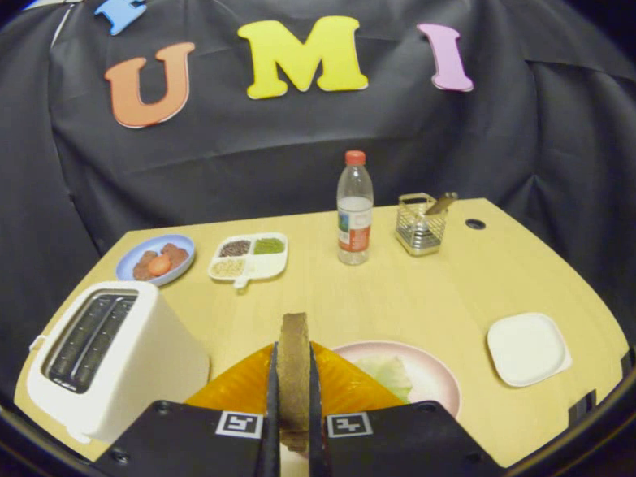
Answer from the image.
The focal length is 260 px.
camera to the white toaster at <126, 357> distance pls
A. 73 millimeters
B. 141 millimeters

B

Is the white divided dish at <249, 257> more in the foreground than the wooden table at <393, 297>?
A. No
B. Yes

A

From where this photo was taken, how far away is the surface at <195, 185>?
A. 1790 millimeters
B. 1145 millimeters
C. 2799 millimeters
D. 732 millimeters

D

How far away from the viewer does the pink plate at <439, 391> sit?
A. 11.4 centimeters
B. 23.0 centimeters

B

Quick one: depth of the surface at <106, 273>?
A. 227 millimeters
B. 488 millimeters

B

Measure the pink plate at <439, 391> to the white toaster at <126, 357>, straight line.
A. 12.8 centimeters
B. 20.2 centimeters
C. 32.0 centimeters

C

